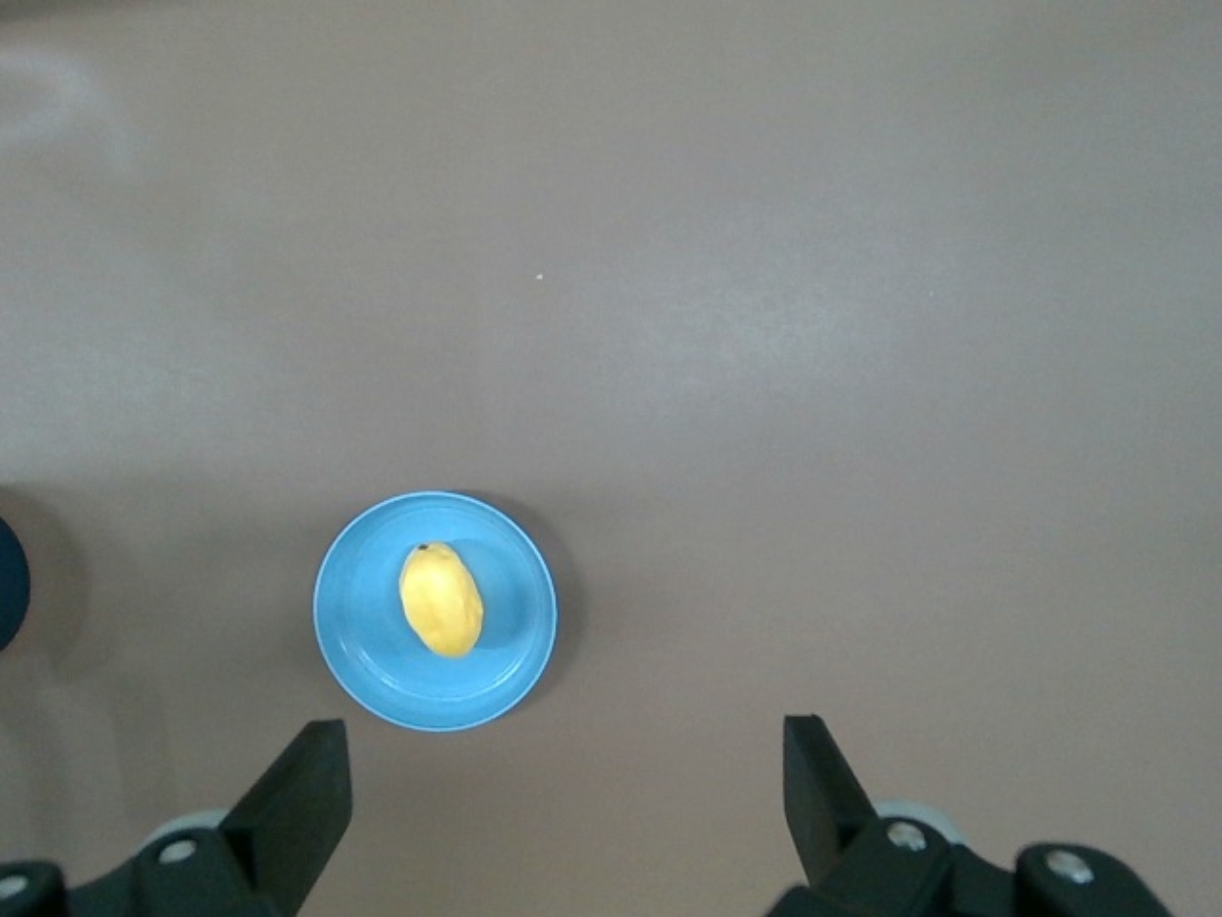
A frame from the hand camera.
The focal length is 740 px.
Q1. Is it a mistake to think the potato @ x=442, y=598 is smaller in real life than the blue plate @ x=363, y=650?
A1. no

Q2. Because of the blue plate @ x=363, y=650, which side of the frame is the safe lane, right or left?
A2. right

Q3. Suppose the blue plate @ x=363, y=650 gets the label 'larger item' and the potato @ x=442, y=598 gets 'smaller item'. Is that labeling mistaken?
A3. no

